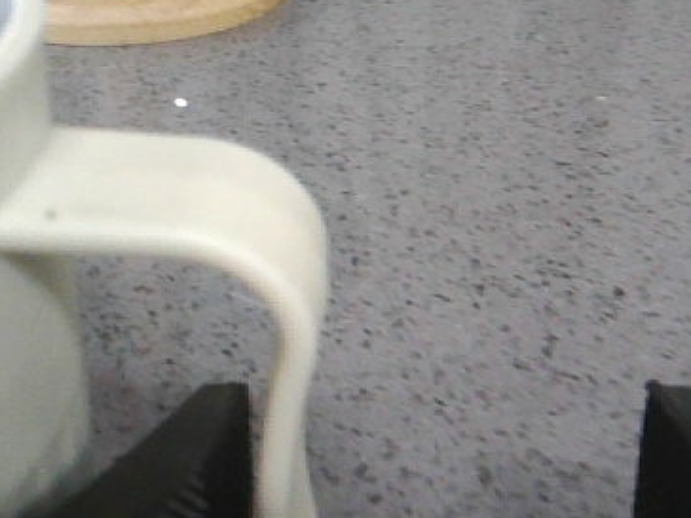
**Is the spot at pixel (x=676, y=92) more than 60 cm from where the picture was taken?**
No.

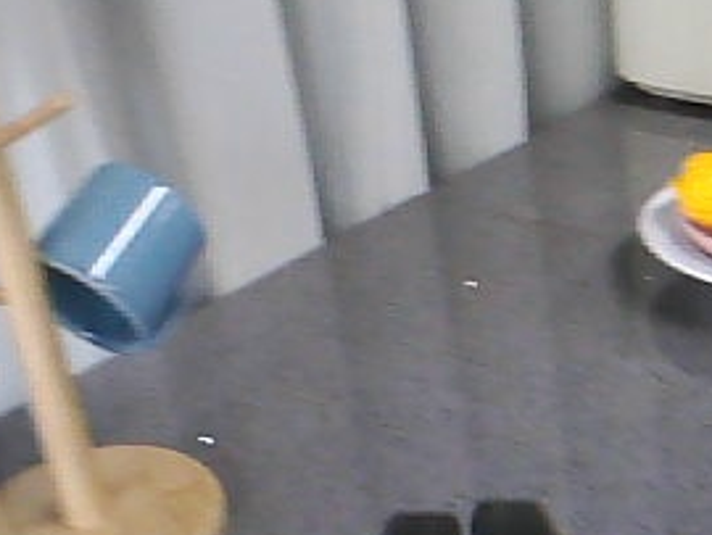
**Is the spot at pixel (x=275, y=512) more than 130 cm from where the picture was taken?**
No.

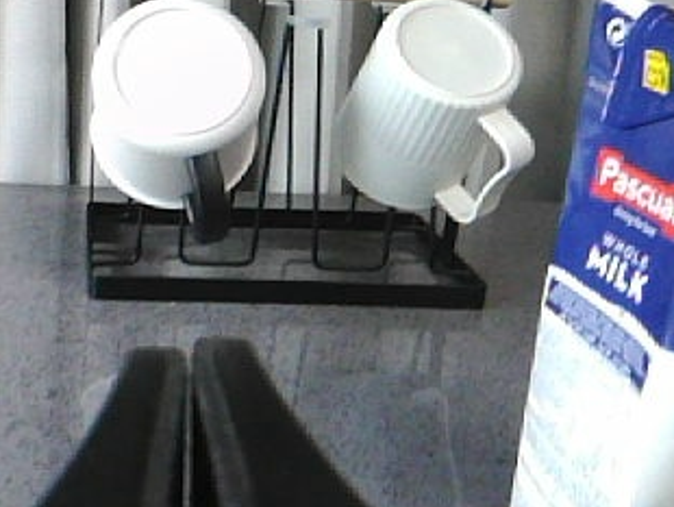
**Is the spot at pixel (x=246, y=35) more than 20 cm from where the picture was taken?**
Yes.

